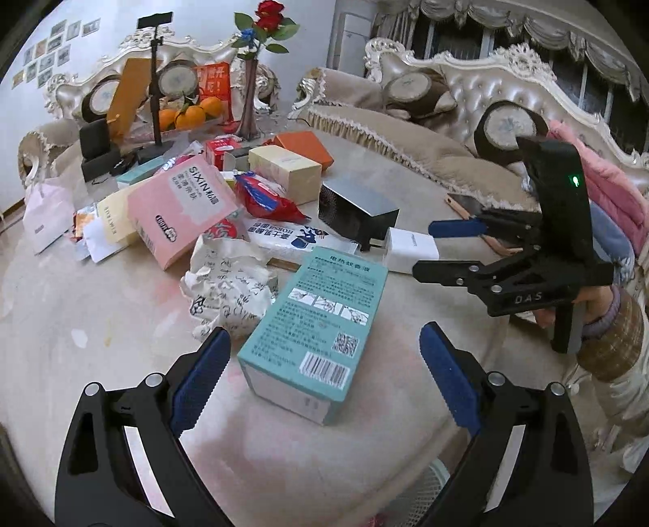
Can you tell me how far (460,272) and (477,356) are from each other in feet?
0.222

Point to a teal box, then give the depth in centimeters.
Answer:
(316, 324), 10.6 centimeters

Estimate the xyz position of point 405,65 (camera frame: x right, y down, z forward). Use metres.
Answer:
(0.577, -1.394, 1.284)

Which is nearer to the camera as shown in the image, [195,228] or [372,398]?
[372,398]

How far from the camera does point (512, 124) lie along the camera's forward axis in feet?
2.584

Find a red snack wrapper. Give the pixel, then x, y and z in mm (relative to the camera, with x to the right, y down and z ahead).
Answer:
(264, 199), at (-50, -53, 200)

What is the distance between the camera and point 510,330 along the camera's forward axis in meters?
0.173

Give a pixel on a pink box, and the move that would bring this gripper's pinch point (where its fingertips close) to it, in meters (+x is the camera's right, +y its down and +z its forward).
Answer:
[182, 211], offset (-0.104, -0.073, 0.031)

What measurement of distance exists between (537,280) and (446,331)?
3.13 inches

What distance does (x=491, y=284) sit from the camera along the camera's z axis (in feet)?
0.435

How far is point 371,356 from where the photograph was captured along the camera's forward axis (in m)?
0.149

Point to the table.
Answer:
[73, 307]

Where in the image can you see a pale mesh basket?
(429,487)

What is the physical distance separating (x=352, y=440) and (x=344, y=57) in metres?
3.538

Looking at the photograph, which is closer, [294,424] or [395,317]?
[294,424]

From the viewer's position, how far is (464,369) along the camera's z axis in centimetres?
7.2

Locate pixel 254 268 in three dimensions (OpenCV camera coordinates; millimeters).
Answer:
(-42, 3, 148)

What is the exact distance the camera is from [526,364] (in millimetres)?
145

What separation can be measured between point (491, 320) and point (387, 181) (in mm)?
271

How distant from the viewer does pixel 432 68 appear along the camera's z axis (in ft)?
3.606

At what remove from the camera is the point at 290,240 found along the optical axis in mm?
195

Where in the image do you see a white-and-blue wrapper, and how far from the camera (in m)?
[292, 239], 0.196 m

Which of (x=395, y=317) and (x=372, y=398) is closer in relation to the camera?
(x=372, y=398)
